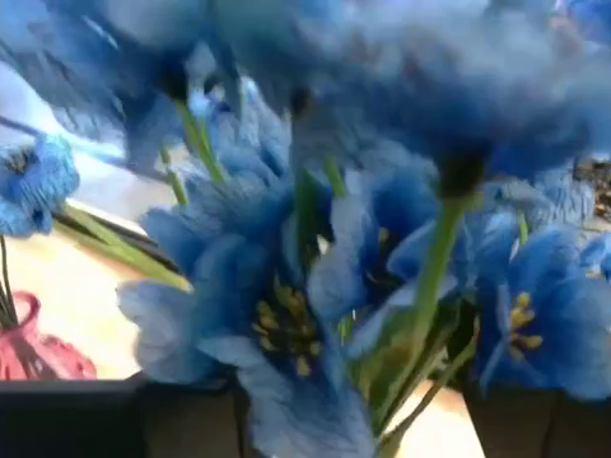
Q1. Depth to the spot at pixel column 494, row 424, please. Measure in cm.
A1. 7.7

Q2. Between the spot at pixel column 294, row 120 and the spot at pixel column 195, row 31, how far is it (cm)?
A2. 2.0

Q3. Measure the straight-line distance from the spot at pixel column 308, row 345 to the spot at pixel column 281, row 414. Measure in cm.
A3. 1.3

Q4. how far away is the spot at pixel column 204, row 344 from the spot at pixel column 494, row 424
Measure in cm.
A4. 5.7

